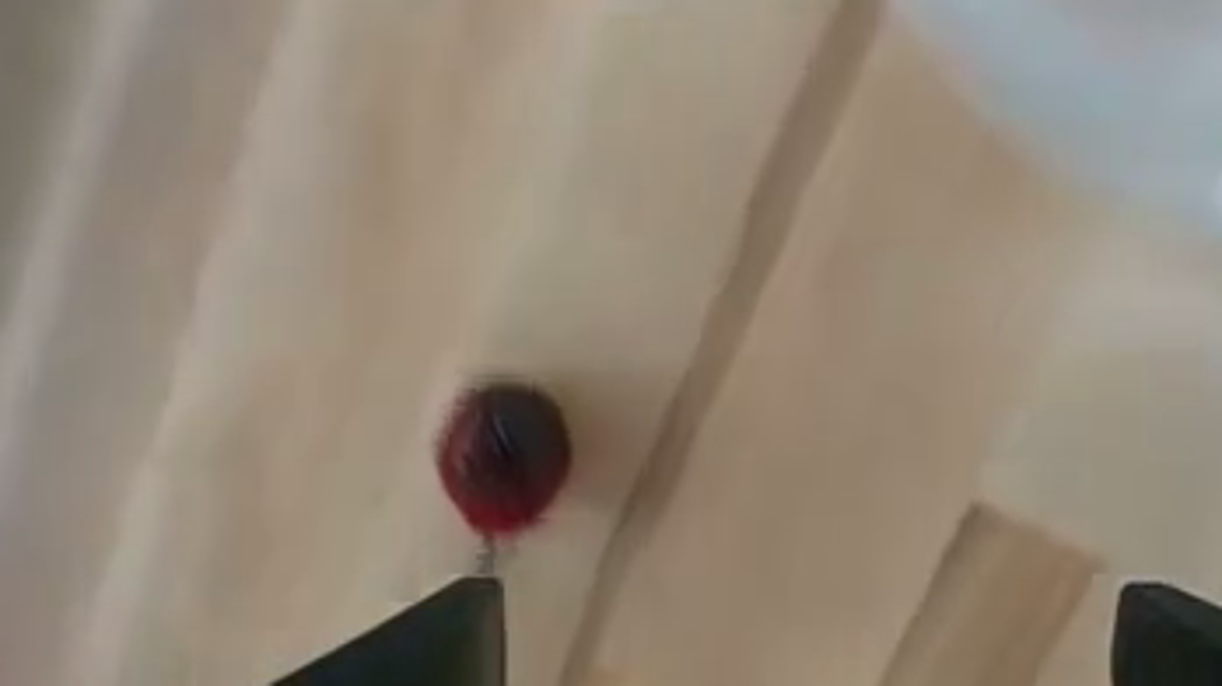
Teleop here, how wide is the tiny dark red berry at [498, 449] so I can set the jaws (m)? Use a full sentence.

The tiny dark red berry at [498, 449] has a width of 0.026 metres.

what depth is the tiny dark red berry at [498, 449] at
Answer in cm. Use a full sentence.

The tiny dark red berry at [498, 449] lies at roughly 21.4 centimetres from the camera.

